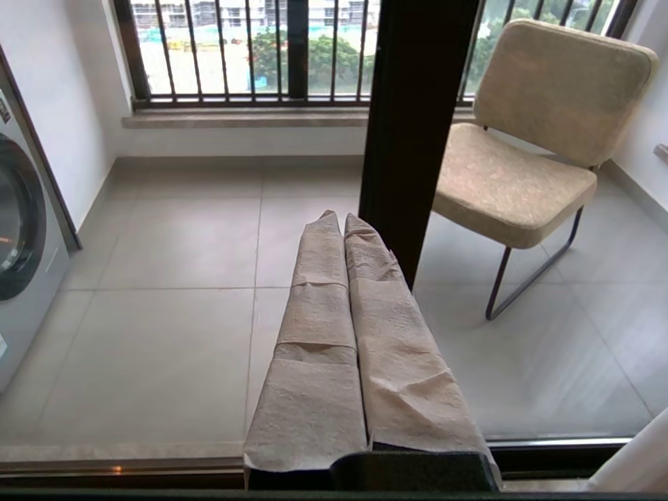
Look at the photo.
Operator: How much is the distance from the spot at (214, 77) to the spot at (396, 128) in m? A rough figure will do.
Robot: Roughly 1.8 meters.
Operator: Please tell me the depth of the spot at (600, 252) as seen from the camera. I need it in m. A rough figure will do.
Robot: Estimated at 1.9 meters.
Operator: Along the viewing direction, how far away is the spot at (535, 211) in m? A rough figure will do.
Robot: The camera is 1.4 meters from the spot at (535, 211).
